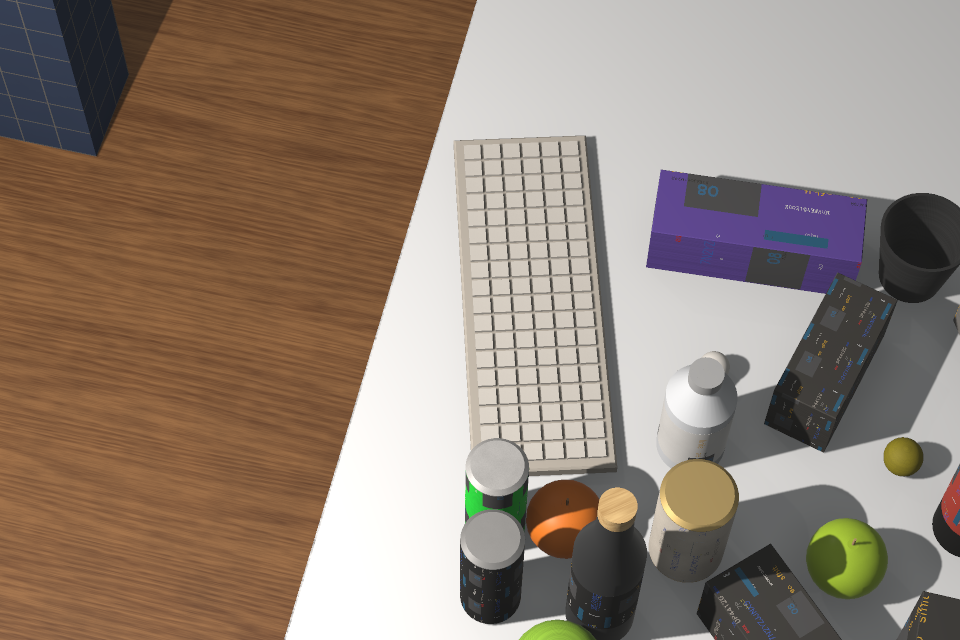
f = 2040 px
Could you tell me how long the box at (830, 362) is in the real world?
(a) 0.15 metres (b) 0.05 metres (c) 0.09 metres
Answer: (a)
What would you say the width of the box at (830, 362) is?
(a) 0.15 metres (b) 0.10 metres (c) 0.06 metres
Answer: (c)
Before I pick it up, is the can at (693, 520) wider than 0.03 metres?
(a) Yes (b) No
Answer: (a)
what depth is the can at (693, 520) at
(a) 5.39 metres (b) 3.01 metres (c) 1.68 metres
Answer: (c)
